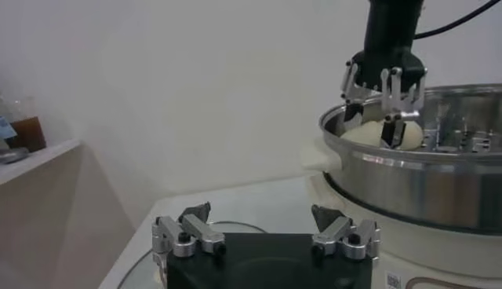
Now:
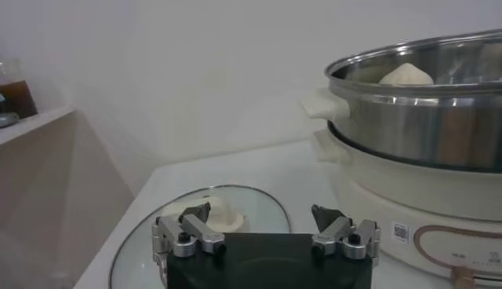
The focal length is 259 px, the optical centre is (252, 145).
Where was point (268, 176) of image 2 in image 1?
[267, 212]
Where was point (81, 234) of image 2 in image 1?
[79, 265]
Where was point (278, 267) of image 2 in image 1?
on the gripper
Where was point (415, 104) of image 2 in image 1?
[401, 165]
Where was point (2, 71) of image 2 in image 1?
[17, 107]
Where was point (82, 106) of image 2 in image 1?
[89, 140]
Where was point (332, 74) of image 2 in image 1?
[325, 127]
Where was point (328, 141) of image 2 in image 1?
[323, 188]
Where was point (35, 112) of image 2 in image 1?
[44, 146]
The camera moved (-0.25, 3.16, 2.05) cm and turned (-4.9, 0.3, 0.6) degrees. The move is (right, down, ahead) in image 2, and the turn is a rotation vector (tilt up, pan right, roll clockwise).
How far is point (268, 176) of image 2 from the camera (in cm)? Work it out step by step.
Match in image 1: (267, 212)
Lens distortion: small
Without the rotation = (267, 212) rotated by (4.9, -0.3, -0.6) degrees = (266, 189)
Parallax in y = 189 - 176 = 13 px
Pixels from centre = 189 - 145 = 44 px
Depth = (focal length * move down - pixels from centre * move ahead) / parallax = (259 * 3.16 - 44 * 2.05) / 13 = (818.44 - 90.2) / 13 = 728.24 / 13 = 56.0 cm
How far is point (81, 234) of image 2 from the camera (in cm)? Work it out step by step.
Match in image 1: (79, 265)
Lens distortion: small
Without the rotation = (79, 265) rotated by (4.9, -0.3, -0.6) degrees = (84, 241)
Parallax in y = 241 - 234 = 7 px, too small to triangulate
Estimated depth ~ 83.3 cm
